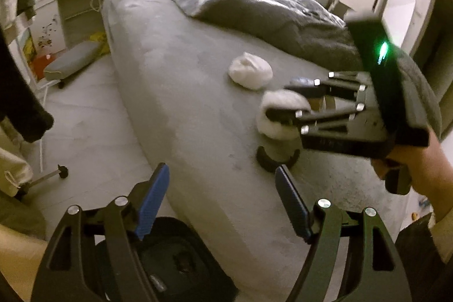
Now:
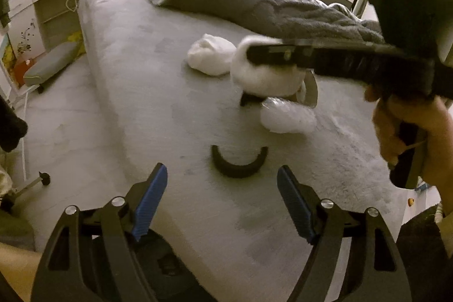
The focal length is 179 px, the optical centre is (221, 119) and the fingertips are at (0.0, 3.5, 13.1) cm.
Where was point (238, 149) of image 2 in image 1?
[278, 150]
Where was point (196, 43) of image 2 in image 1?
[236, 60]
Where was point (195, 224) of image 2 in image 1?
[241, 210]
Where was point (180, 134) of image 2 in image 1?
[228, 137]
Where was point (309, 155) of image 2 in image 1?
[327, 158]
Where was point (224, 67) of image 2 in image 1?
[262, 83]
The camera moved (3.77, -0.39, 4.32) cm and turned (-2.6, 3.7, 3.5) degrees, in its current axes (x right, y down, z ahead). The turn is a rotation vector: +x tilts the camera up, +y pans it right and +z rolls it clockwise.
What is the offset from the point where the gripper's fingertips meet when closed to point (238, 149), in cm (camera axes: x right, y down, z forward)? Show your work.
In image 1: (278, 150)
Lens distortion: too large to triangulate
Estimated depth: about 17.1 cm
Right of the camera = (x - centre x) * depth / focal length = (238 - 221) * 17.1 / 179 = 1.6 cm
Down from the camera = (y - centre y) * depth / focal length = (149 - 119) * 17.1 / 179 = 2.9 cm
Offset = (right, down, depth) - fingertips = (1.6, 2.9, 17.1) - (0.0, 3.5, 13.1) = (1.6, -0.6, 4.0) cm
Would the fingertips close on that exact spot? no
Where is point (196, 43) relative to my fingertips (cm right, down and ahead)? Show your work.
In image 1: (236, 60)
Lens distortion: too large to triangulate
Estimated depth: about 23.5 cm
Right of the camera: about -3.5 cm
Down from the camera: about -10.7 cm
Offset = (right, down, depth) - fingertips = (-3.5, -10.7, 23.5) - (0.0, 3.5, 13.1) = (-3.5, -14.2, 10.4) cm
Would the fingertips close on that exact spot? no
